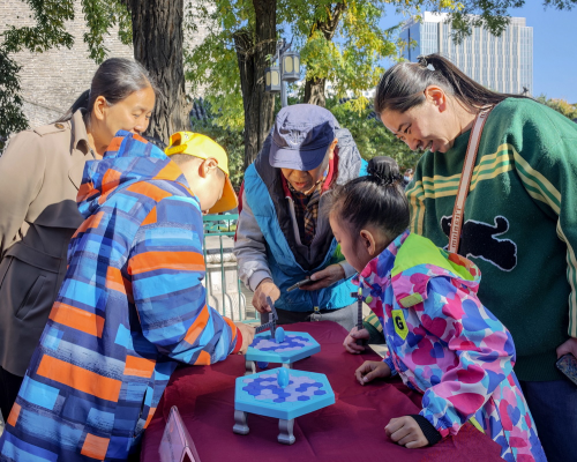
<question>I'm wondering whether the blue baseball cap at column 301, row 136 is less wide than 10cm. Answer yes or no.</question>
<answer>No.</answer>
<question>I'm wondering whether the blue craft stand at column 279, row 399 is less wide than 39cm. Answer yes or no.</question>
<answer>Yes.</answer>
